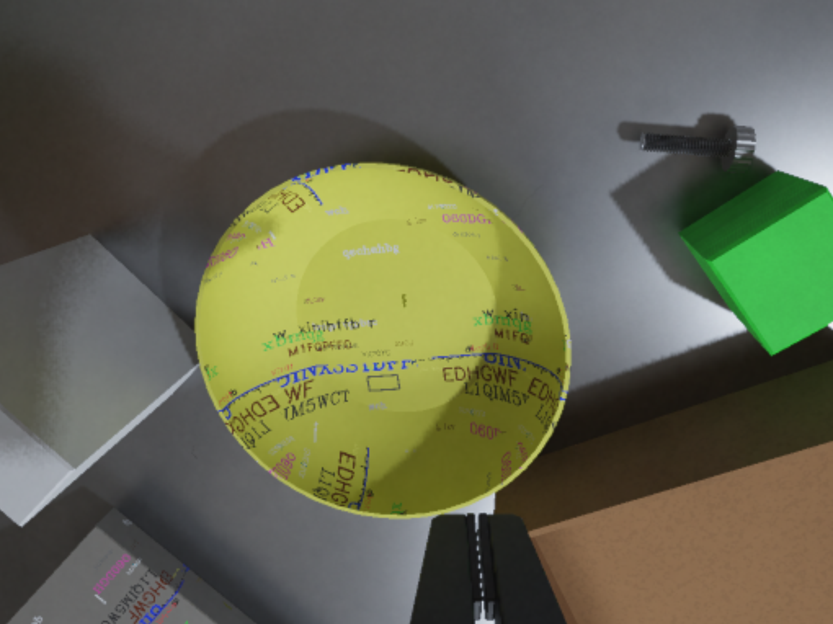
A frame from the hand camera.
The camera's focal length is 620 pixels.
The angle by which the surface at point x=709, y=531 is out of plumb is 90°.
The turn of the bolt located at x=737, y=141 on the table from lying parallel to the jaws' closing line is 4°.
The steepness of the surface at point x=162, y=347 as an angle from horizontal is 90°.
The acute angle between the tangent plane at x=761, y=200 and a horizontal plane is 90°.
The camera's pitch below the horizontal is 68°.
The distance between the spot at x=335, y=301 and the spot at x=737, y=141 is 14.6cm.
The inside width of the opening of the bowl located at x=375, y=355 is 12.2cm.
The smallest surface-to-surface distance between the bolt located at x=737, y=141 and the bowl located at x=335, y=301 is 4.7cm.
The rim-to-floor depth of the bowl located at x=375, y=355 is 3.3cm.
